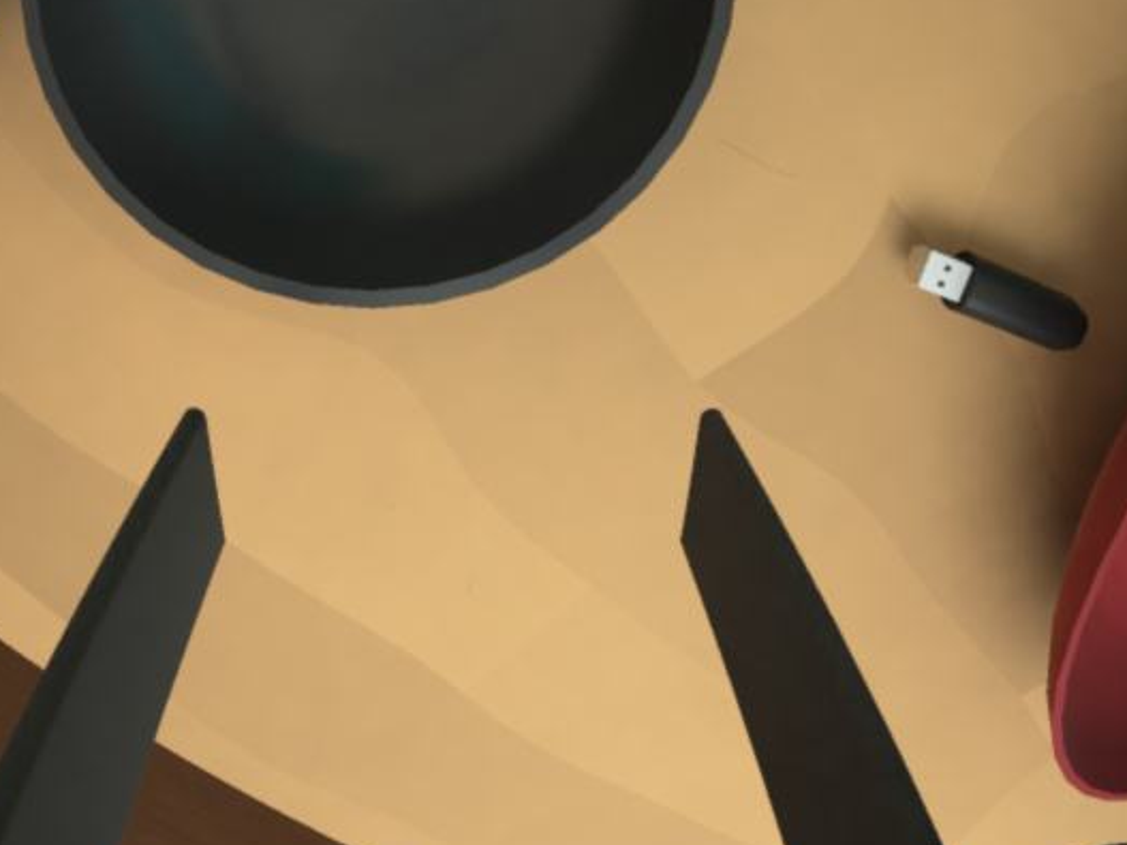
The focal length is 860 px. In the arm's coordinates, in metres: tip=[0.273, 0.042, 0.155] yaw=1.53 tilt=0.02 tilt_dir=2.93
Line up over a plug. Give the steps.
Plug: pixel (999, 298)
Going straight down, the gripper lands at: (452, 331)
Error right in the picture: about 0.116 m
Error up in the picture: about 0.014 m
Picture right, in the arm's axes = (cos(yaw), sin(yaw)) = (cos(1.53), sin(1.53)) = (0.041, 0.999)
Picture up, in the arm's axes = (-sin(yaw), cos(yaw)) = (-0.999, 0.041)
Move = error right * picture right + error up * picture up = 0.116 * (0.041, 0.999) + 0.014 * (-0.999, 0.041) = (-0.009, 0.116) m
New position = tip + move = (0.273, 0.042) + (-0.009, 0.116) = (0.264, 0.158) m
Length of the move = sqrt((-0.009)^2 + 0.116^2) = 0.116 m
Lined up before moving (within 0.02 m)? 0.116 >= 0.02, so no
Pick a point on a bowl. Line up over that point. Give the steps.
Bowl: pixel (377, 50)
Going straight down, the gripper lands at: (452, 331)
Error right in the picture: about -0.013 m
Error up in the picture: about 0.056 m
Picture right, in the arm's axes = (cos(yaw), sin(yaw)) = (cos(1.53), sin(1.53)) = (0.041, 0.999)
Picture up, in the arm's axes = (-sin(yaw), cos(yaw)) = (-0.999, 0.041)
Move = error right * picture right + error up * picture up = -0.013 * (0.041, 0.999) + 0.056 * (-0.999, 0.041) = (-0.056, -0.011) m
New position = tip + move = (0.273, 0.042) + (-0.056, -0.011) = (0.217, 0.031) m
Length of the move = sqrt((-0.056)^2 + (-0.011)^2) = 0.057 m
Lined up before moving (within 0.02 m)? 0.057 >= 0.02, so no
